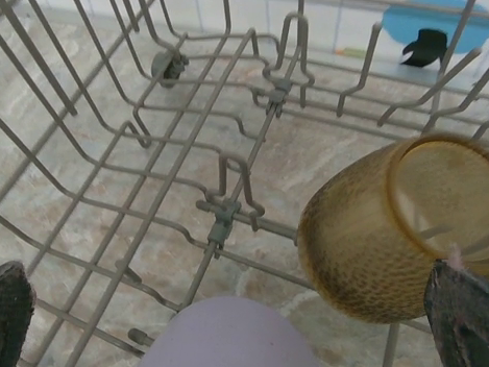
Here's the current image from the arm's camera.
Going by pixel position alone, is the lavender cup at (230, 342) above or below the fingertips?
below
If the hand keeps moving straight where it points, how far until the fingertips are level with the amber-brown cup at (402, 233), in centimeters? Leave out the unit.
3.6
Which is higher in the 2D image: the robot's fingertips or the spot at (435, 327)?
the robot's fingertips
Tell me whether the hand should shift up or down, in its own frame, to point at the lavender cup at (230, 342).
down
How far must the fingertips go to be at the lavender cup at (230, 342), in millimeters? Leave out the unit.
81
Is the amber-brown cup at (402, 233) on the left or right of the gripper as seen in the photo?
right
